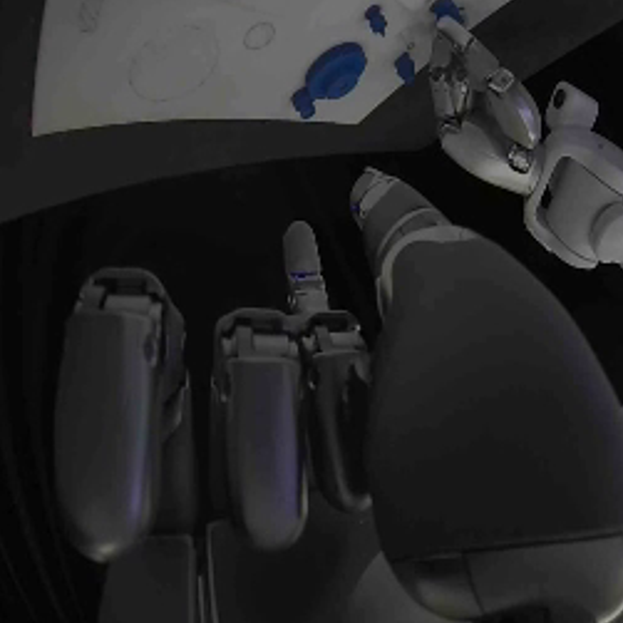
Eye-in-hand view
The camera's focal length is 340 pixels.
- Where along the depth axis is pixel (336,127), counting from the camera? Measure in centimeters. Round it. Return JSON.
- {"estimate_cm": 44}
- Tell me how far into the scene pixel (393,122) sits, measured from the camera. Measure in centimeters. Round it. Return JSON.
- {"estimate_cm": 53}
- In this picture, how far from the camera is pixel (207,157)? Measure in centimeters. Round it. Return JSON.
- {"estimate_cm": 35}
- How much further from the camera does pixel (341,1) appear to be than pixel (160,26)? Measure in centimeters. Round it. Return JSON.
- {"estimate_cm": 5}
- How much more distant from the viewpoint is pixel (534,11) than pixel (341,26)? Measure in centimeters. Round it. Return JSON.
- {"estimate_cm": 6}
